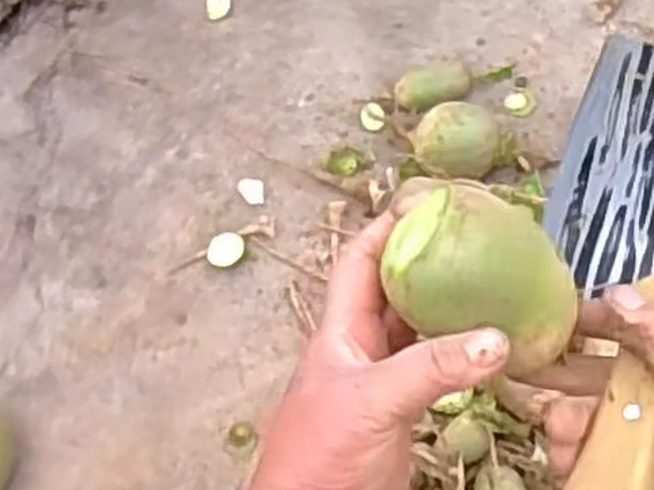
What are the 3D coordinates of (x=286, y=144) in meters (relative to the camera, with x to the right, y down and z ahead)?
(-0.038, -0.102, 0.995)

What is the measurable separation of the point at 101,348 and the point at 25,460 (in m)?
0.11

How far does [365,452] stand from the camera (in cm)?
33.6

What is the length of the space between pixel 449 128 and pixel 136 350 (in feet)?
1.13

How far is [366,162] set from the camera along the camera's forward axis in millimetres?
953

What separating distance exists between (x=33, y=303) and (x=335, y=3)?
44.0 cm

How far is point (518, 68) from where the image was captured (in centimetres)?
98.7

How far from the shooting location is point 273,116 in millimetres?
1015

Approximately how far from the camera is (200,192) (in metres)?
0.98

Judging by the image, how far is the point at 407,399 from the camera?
13.11 inches

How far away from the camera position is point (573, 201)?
0.44 m

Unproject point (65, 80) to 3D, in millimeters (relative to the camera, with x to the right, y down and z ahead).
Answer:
(-269, -174, 1073)

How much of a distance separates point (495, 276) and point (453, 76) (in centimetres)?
65.6

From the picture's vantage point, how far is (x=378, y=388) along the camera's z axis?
0.34 metres

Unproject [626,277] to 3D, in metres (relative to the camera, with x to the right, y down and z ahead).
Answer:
(0.126, 0.014, 0.396)

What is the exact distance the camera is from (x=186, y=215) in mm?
972

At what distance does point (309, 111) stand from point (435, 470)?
0.41m
